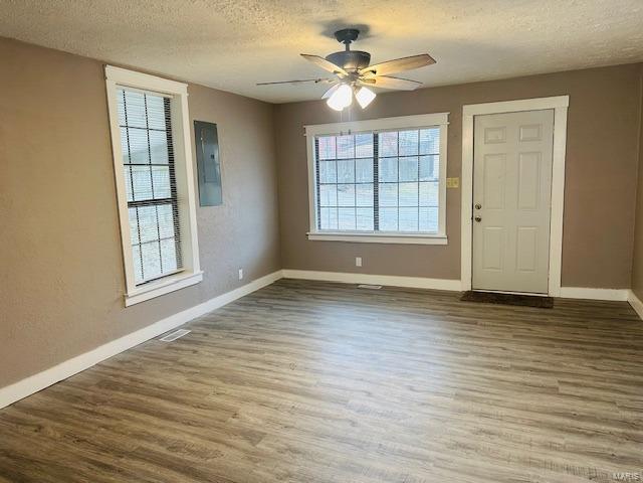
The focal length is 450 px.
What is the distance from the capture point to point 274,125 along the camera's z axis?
239 inches

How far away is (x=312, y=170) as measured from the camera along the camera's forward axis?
603cm

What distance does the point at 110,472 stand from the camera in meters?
2.25

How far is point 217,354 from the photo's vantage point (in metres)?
3.71

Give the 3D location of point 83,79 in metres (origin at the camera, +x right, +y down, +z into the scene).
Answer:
(-1.84, -1.25, 3.49)

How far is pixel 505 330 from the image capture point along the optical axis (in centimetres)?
403

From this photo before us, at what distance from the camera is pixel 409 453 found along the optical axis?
2322mm

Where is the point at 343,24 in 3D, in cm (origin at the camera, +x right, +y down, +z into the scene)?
(14, -140, 290)

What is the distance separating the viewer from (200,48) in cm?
339

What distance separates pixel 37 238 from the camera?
10.4 ft

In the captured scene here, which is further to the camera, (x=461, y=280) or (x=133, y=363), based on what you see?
(x=461, y=280)

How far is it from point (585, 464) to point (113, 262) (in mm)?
3533

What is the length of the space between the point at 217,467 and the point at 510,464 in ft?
4.76

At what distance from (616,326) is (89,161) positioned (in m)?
4.70

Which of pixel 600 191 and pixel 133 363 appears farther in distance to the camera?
pixel 600 191

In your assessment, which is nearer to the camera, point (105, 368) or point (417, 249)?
point (105, 368)

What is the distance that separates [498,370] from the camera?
322cm

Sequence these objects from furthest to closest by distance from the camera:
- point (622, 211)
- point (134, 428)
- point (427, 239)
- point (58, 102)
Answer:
point (427, 239) > point (622, 211) > point (58, 102) > point (134, 428)

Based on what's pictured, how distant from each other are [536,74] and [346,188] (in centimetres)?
251

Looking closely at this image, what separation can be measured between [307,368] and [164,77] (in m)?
2.96

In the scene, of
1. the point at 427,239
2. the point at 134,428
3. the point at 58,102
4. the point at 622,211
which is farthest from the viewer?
the point at 427,239

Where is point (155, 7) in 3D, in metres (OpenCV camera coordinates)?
(-0.94, -1.32, 2.54)

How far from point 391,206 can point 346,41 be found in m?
2.85
